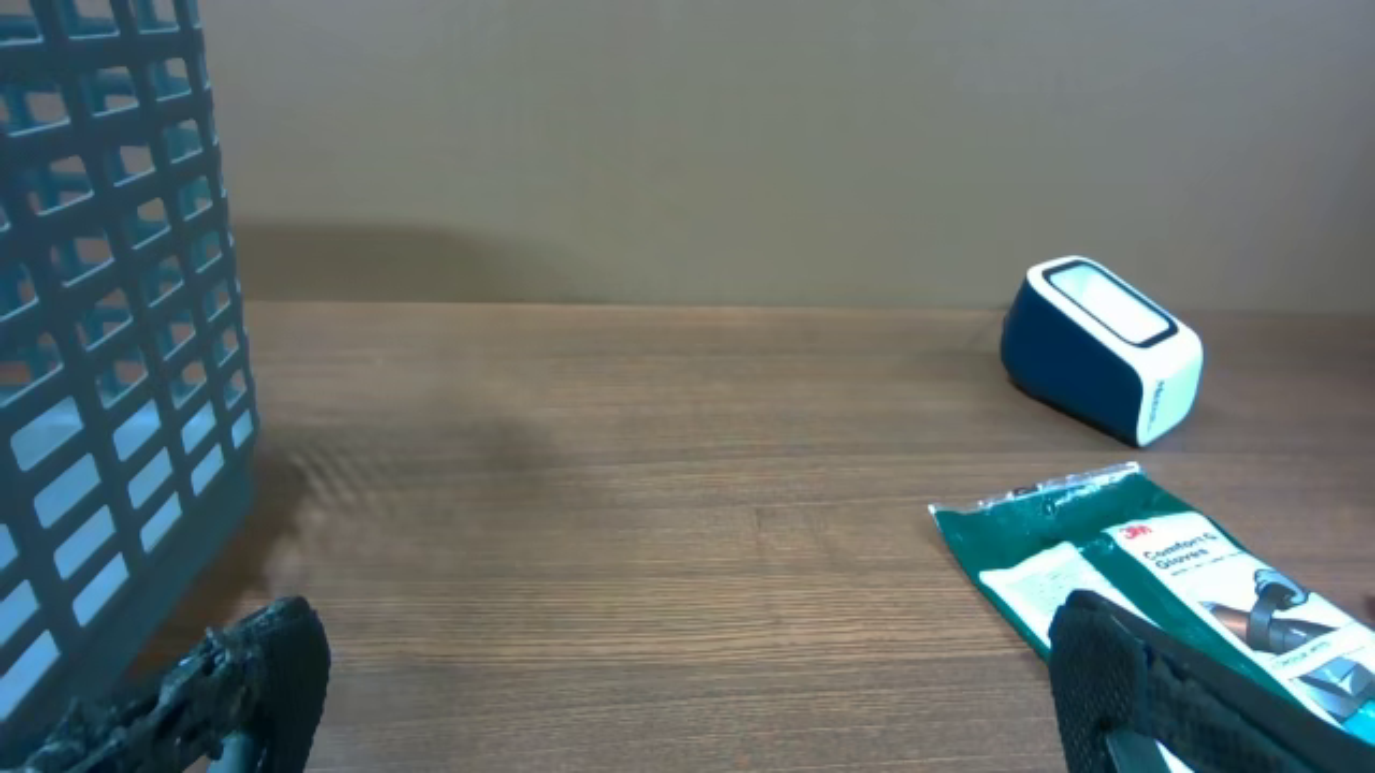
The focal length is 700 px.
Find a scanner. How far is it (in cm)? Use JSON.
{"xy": [1101, 351], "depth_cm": 44.8}
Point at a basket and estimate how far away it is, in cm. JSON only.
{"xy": [108, 323], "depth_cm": 24.9}
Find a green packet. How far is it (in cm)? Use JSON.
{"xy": [1137, 570], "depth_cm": 33.0}
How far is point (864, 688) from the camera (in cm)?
29.1
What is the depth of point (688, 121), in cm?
55.4
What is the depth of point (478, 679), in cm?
28.6
